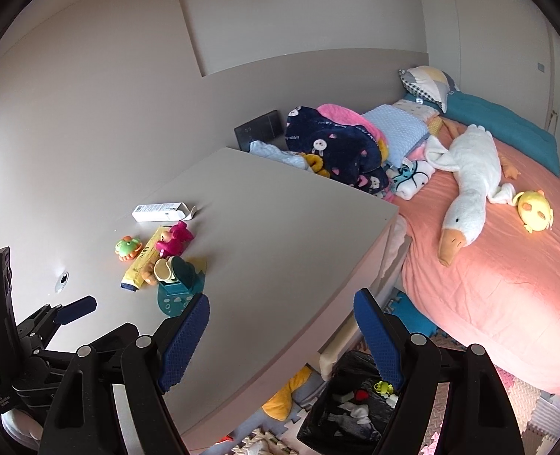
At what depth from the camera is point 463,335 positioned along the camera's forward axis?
2.032ft

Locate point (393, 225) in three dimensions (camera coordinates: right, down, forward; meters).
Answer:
(0.181, -0.005, 0.332)

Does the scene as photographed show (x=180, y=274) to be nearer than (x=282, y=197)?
Yes

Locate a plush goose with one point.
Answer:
(467, 193)

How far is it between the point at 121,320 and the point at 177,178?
383mm

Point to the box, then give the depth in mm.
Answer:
(159, 211), 399 mm

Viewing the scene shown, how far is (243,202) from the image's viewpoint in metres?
0.403

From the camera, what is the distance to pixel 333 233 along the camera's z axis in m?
0.312

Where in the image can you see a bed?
[486, 283]

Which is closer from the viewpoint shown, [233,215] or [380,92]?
[233,215]

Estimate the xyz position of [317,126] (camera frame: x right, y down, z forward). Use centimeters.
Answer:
(10.6, -28.7, 60.1)

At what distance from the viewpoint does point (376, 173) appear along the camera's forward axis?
0.574 m

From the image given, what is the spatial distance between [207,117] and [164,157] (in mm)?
154

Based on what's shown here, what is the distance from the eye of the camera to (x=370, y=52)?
87.0cm

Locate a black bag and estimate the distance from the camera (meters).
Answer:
(352,405), 0.613 meters

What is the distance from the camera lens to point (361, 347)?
2.689 ft

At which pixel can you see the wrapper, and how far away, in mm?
(142,262), 318 mm

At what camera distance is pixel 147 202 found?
492 mm

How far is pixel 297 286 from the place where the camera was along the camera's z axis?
0.266m

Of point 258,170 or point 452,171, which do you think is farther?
point 452,171

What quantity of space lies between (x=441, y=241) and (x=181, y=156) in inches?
30.02

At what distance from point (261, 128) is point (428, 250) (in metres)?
0.650
